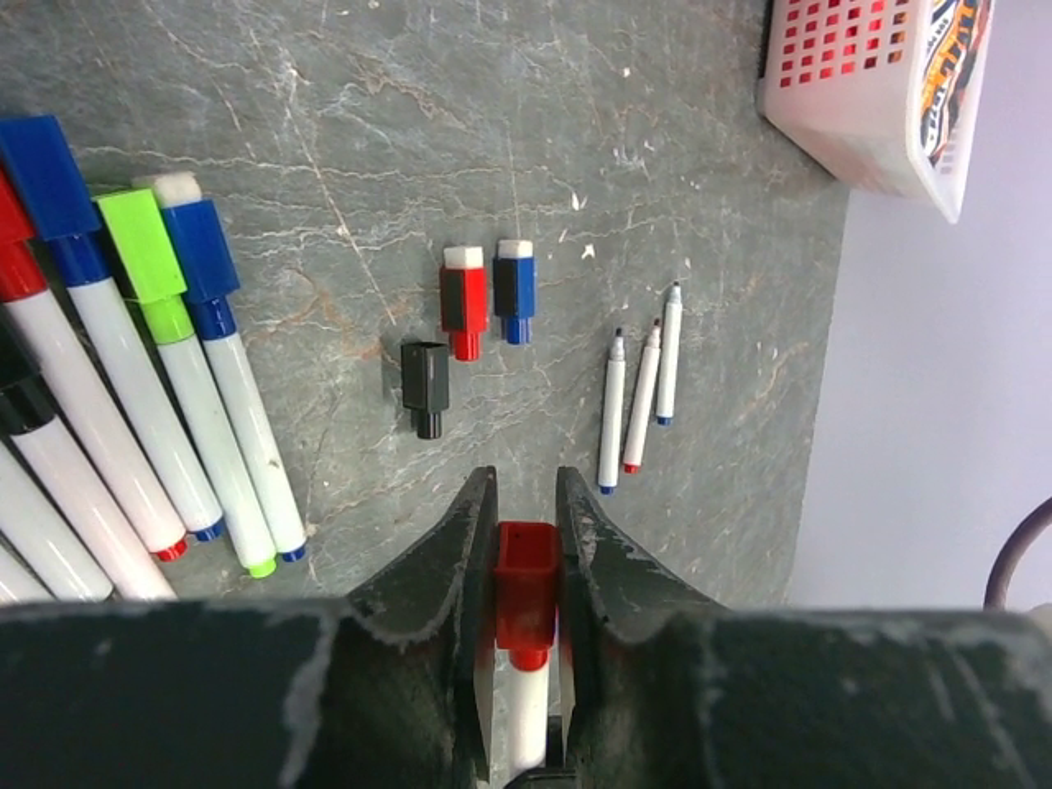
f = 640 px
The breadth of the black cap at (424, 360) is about 1.5 cm.
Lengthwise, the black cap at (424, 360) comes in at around 3.4 cm.
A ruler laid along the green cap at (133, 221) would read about 3.4 cm.
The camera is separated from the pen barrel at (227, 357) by 16.3 cm.
